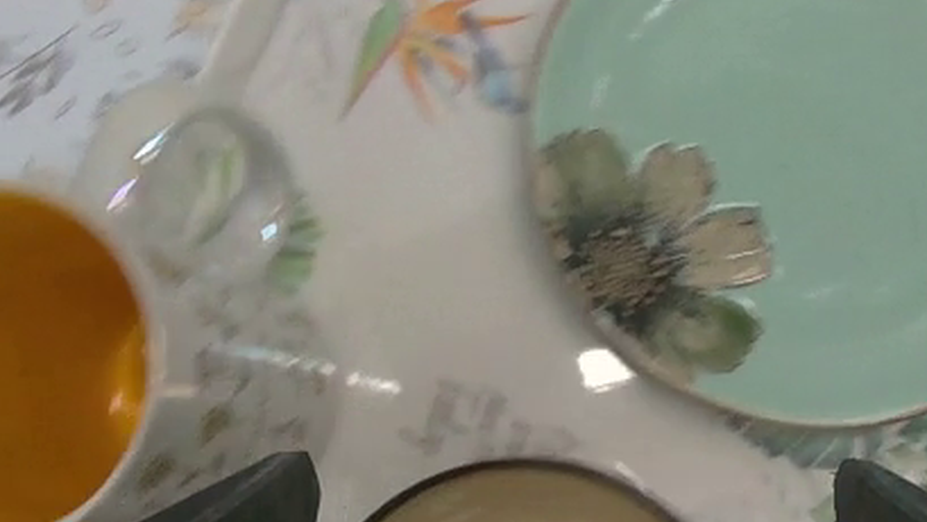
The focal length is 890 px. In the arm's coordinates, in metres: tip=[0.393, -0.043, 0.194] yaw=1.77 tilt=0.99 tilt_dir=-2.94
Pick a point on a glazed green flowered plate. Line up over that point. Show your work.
Glazed green flowered plate: pixel (821, 144)
Spot straight below the gripper: (577, 475)
Offset right in the picture ≈ 0.087 m
Offset up in the picture ≈ 0.116 m
Picture right, in the arm's axes = (cos(yaw), sin(yaw)) = (cos(1.77), sin(1.77)) = (-0.198, 0.980)
Picture up, in the arm's axes = (-sin(yaw), cos(yaw)) = (-0.980, -0.198)
Move = offset right * picture right + offset up * picture up = 0.087 * (-0.198, 0.980) + 0.116 * (-0.980, -0.198) = (-0.131, 0.062) m
Target = tip + move = (0.393, -0.043) + (-0.131, 0.062) = (0.262, 0.019) m
Length of the move = sqrt((-0.131)^2 + 0.062^2) = 0.145 m
Lined up already (within 0.02 m)? 0.145 >= 0.02, so no
